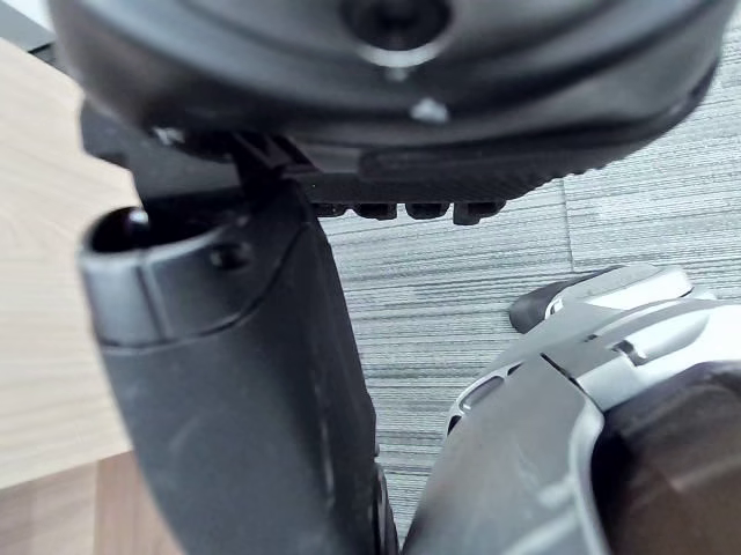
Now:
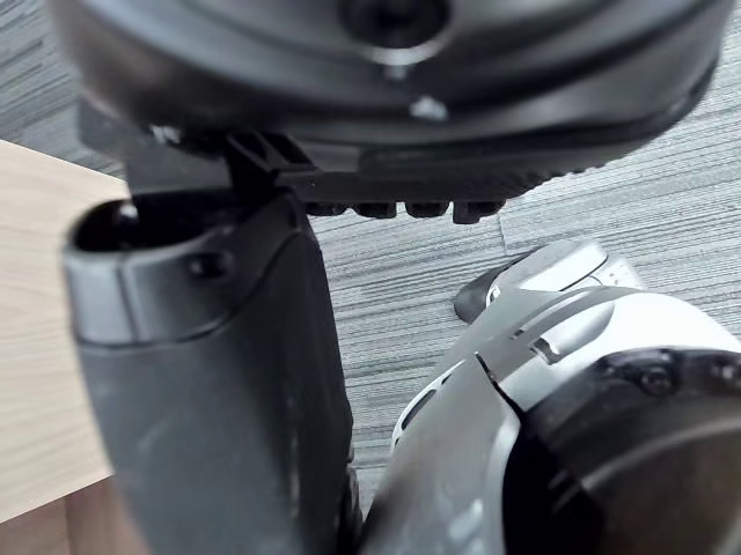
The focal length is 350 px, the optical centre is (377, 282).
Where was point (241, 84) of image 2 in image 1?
on the gripper
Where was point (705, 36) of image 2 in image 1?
on the gripper
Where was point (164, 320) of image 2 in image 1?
moved
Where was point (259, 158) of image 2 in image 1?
on the gripper
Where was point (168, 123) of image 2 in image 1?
on the gripper
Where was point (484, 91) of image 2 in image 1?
on the gripper
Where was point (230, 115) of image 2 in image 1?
on the gripper
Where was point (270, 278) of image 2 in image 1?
on the gripper
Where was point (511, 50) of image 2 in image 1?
on the gripper
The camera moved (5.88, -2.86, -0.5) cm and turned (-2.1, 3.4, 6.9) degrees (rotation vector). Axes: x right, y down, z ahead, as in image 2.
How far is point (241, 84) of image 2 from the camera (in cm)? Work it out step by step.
Same point in image 1: it moves with the camera, so can't triangulate
Depth by eye ≈ 4.3 cm
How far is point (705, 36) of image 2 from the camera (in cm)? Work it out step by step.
Same point in image 1: it moves with the camera, so can't triangulate
Depth by eye ≈ 4.9 cm
